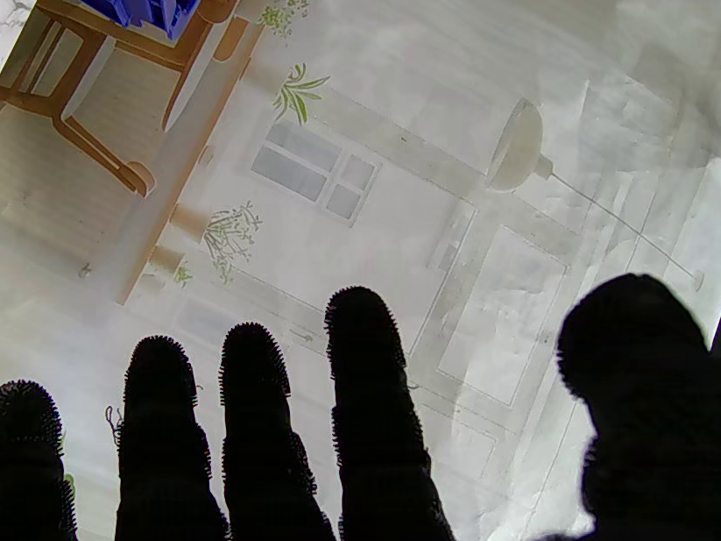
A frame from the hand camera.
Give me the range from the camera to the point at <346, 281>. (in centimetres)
Roughly 62.8 cm from the viewpoint.
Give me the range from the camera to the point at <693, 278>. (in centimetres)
Roughly 82.3 cm from the viewpoint.
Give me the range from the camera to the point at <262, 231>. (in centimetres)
Roughly 60.8 cm from the viewpoint.
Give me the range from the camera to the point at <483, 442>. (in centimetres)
Roughly 67.3 cm from the viewpoint.
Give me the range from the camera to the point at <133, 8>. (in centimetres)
Roughly 23.2 cm from the viewpoint.
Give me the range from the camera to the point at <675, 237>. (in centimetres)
Roughly 81.1 cm from the viewpoint.
